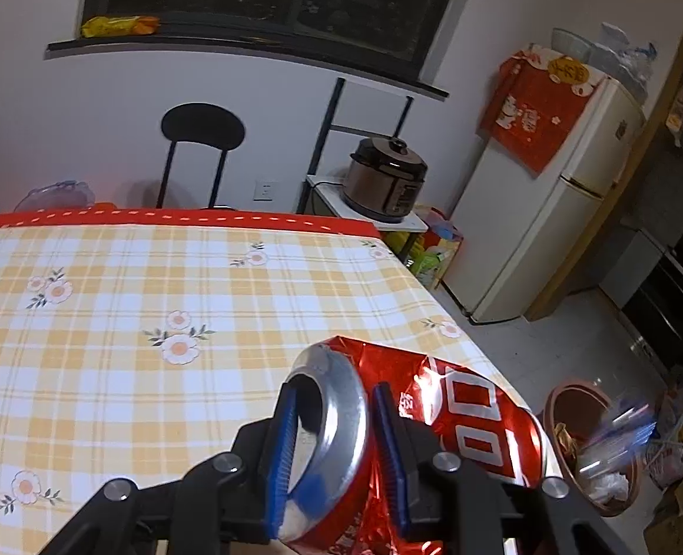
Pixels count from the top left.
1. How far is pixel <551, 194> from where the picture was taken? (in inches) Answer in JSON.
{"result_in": 51.5}
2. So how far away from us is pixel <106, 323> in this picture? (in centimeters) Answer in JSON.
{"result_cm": 32.1}
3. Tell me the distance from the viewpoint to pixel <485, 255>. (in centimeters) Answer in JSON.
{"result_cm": 165.4}
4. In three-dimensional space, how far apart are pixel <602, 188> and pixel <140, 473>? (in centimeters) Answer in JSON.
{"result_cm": 192.5}
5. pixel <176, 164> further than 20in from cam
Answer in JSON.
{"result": true}
